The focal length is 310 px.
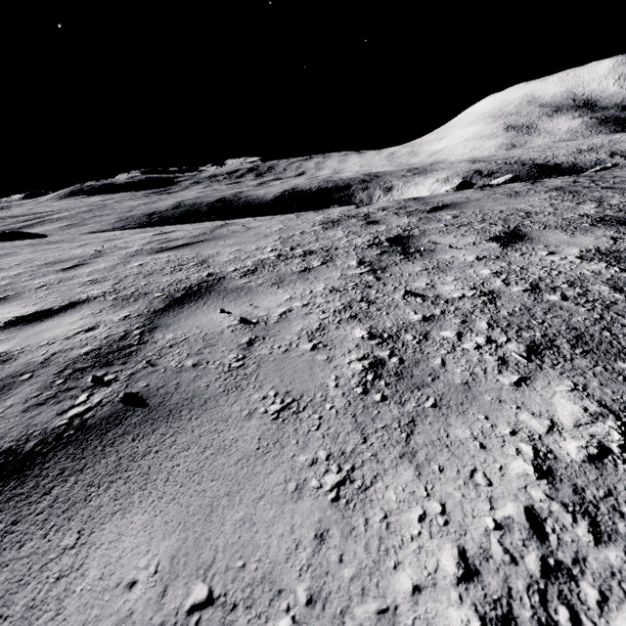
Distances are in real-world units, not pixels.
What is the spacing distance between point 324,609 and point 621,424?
0.99 meters

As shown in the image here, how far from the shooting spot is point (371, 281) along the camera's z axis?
232 centimetres

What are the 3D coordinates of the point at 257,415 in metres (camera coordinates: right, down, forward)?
(-0.20, 0.38, 1.15)

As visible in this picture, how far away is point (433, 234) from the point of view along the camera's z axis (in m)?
3.49

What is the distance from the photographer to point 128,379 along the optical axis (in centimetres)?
147

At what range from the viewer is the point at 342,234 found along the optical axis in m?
4.07

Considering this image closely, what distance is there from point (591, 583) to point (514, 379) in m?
0.66

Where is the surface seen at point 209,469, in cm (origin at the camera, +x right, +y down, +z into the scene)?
(-32, 48, 96)

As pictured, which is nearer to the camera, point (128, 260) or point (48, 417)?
point (48, 417)

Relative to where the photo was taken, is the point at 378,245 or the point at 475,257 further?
the point at 378,245

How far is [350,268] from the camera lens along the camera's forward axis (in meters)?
2.67

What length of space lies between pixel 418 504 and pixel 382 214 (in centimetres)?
499

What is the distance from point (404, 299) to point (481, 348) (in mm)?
645

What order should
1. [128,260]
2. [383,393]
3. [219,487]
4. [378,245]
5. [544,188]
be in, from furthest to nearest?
[544,188] > [128,260] > [378,245] > [383,393] > [219,487]

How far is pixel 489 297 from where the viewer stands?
1.84 metres

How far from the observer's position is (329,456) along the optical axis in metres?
0.95

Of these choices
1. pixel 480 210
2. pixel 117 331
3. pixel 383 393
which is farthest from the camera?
pixel 480 210

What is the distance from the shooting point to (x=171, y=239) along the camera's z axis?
5.36 meters

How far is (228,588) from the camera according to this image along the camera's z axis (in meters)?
0.67

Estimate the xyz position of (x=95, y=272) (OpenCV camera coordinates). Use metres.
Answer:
(-2.54, -0.47, 3.65)

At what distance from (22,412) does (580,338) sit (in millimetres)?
2416

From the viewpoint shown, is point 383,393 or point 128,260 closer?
point 383,393

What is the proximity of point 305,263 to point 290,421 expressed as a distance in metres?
2.05
